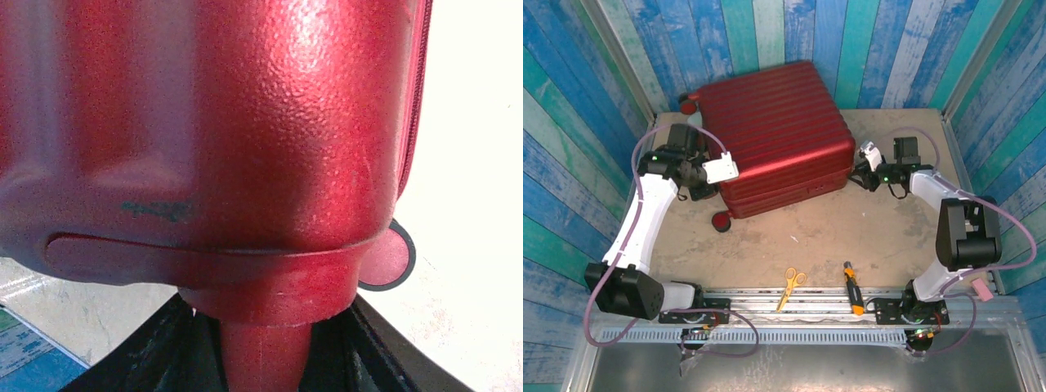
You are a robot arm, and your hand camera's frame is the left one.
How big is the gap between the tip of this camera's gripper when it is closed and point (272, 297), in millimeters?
38

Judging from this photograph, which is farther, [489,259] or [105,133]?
[489,259]

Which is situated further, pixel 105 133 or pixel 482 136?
pixel 482 136

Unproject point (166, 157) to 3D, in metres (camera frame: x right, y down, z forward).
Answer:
(-0.017, -0.007, 0.057)

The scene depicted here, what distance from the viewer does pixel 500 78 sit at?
232 millimetres

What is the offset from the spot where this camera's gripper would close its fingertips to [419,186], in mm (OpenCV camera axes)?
(127, -41, 164)

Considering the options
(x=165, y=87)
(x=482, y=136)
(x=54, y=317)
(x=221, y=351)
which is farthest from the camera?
(x=54, y=317)

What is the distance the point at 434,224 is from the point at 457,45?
5.47 inches

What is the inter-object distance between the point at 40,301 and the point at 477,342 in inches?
20.04

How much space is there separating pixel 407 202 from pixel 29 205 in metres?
0.26

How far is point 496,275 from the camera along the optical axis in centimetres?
24.8

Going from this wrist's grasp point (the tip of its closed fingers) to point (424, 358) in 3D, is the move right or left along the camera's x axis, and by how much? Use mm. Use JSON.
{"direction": "right", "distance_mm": 29}

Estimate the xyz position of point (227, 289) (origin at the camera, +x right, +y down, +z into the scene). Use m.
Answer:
(-0.007, 0.018, 0.061)

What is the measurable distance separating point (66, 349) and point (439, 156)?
0.51m

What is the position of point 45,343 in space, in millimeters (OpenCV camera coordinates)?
(-342, 231, 496)

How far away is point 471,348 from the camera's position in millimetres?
260

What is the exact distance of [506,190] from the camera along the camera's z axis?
23.9 centimetres

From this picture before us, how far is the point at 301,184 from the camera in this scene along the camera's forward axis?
5.8cm

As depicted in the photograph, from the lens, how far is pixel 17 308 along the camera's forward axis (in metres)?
0.45

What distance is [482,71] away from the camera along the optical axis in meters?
0.24

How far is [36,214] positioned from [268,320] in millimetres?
53

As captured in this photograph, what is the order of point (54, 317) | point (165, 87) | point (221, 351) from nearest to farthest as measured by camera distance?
point (165, 87) → point (221, 351) → point (54, 317)

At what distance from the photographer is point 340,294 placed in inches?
2.61

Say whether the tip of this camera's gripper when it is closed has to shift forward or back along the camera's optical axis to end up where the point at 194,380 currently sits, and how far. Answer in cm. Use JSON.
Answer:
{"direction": "back", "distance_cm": 1.9}

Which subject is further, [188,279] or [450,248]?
[450,248]

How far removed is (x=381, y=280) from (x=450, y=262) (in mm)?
57

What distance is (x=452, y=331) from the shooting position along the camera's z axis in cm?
26.3
